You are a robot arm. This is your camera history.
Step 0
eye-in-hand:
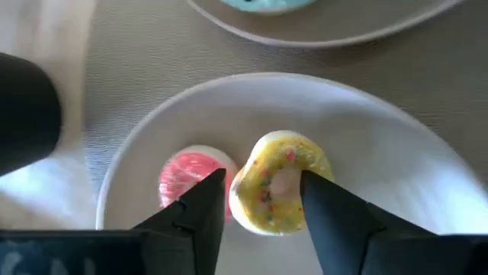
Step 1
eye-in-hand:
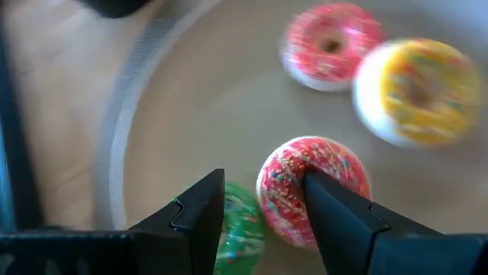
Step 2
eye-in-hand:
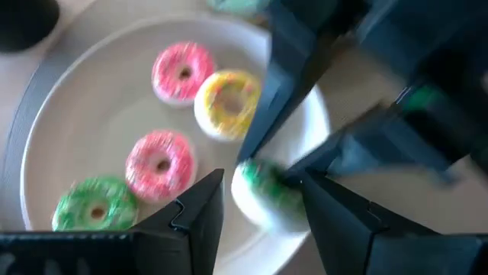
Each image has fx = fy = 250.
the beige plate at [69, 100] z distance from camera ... 18.6 cm
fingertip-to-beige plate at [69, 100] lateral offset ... Left by 14.5 cm
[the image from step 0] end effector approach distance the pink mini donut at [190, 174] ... 1.5 cm
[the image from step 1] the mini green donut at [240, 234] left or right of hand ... Left
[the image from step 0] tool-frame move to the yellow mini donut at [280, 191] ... Right by 0.5 cm, then down by 0.1 cm, then back by 0.6 cm
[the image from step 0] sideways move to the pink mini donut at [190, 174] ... Left by 3.8 cm
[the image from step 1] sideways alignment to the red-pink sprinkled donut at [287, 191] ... Right by 0.8 cm
